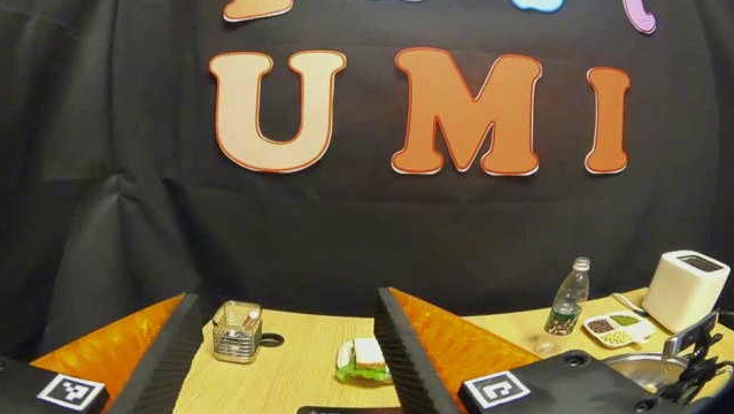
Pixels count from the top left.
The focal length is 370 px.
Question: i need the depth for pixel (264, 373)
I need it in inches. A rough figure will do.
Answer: 22 in

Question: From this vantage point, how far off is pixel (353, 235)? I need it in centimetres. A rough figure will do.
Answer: 84 cm

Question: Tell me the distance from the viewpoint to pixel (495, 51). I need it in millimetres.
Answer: 770 mm

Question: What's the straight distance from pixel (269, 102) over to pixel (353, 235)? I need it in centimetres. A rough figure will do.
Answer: 39 cm

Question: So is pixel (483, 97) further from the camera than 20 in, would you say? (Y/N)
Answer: Y

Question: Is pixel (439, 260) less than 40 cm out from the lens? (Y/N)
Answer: N

